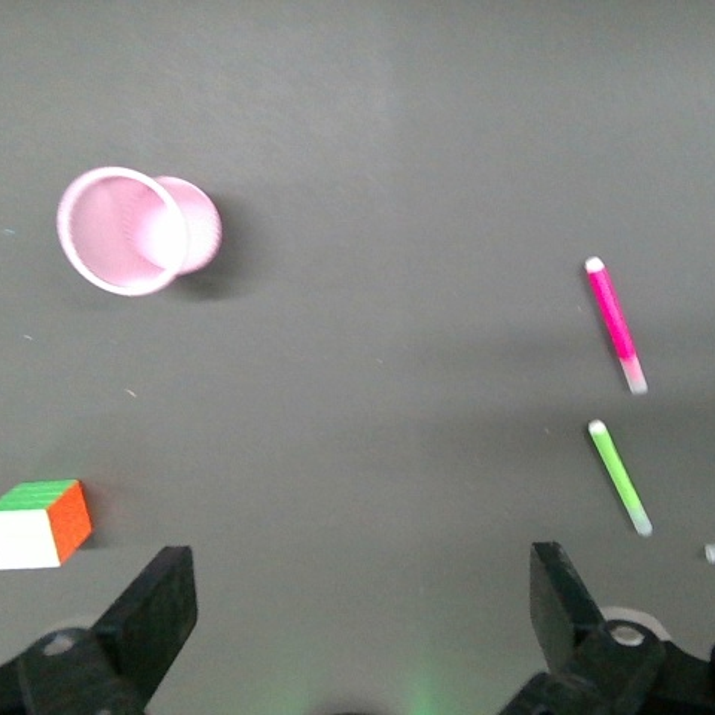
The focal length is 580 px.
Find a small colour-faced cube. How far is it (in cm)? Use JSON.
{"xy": [39, 523], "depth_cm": 52.4}
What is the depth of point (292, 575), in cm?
60.7
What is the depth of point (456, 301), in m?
0.53
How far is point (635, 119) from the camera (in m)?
0.48
